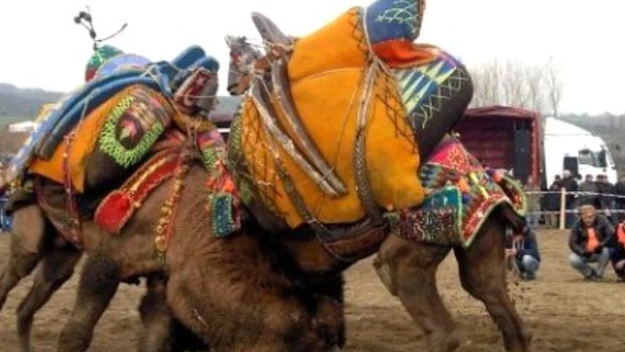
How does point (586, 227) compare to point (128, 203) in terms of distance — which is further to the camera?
point (586, 227)

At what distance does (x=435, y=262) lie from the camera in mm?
6329

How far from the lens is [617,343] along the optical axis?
9.62 m

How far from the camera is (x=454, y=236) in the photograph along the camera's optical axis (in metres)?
6.19

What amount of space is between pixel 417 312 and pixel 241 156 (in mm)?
1455

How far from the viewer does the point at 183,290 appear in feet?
22.3

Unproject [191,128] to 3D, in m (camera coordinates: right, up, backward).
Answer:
(-0.84, 0.33, -7.72)

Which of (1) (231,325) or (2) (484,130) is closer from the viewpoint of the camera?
(1) (231,325)

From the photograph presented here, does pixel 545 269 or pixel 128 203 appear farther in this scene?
pixel 545 269

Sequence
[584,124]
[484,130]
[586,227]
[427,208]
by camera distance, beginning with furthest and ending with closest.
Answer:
[584,124] → [484,130] → [586,227] → [427,208]

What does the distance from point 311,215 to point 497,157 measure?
1036 inches

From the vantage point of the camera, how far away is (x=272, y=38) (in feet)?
23.0

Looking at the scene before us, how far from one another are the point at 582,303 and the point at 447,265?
5066 mm

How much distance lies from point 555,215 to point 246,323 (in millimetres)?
20816

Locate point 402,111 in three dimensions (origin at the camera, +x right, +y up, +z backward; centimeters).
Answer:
(52, 37, -631)

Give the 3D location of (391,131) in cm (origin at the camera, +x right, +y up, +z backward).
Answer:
(45, 25, -623)

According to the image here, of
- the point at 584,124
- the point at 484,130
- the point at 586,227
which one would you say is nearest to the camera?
the point at 586,227

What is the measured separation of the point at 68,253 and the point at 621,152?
44.9 meters

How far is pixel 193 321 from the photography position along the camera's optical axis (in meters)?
6.72

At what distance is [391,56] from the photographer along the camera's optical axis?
21.2ft

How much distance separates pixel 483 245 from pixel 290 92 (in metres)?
1.46

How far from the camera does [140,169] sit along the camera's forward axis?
7.44 metres

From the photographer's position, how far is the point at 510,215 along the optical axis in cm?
656
